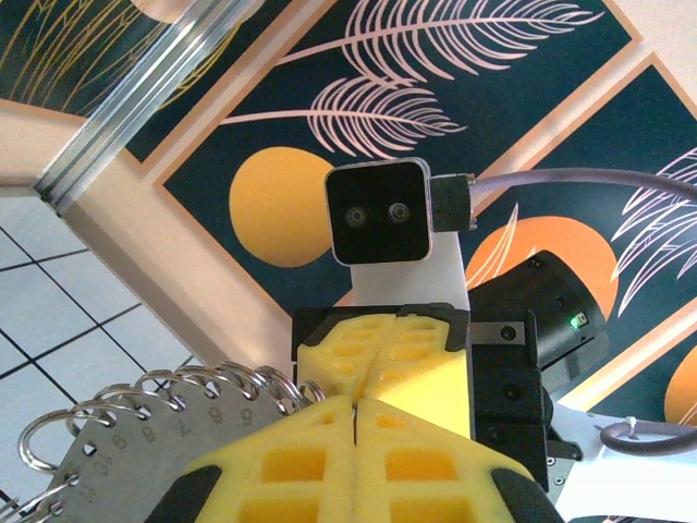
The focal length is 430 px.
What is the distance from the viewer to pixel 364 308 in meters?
0.179

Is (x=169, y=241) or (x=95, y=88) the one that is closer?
(x=95, y=88)

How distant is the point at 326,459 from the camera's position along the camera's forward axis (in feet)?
0.225

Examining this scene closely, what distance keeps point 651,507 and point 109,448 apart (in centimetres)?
33.0

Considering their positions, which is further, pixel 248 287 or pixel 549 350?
pixel 248 287

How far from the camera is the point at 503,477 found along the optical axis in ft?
0.202

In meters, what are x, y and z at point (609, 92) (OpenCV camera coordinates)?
(0.357, -0.233, 0.578)

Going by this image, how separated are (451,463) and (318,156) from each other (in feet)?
1.927

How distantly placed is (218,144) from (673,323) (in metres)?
0.724

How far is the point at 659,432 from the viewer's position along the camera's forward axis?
0.299 meters

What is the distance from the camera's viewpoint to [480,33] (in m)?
0.574

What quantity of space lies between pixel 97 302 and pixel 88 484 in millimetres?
474

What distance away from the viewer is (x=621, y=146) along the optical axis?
59.2 centimetres

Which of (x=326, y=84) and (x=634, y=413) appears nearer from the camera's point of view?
(x=326, y=84)

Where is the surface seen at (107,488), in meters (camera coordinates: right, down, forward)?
(-0.061, 0.057, 0.109)

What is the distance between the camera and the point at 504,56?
1.897ft

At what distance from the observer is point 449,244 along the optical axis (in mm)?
183

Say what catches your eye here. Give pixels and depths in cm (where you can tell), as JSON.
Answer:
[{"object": "flat metal plate", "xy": [109, 474], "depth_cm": 10.9}, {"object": "rings", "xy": [163, 393]}]
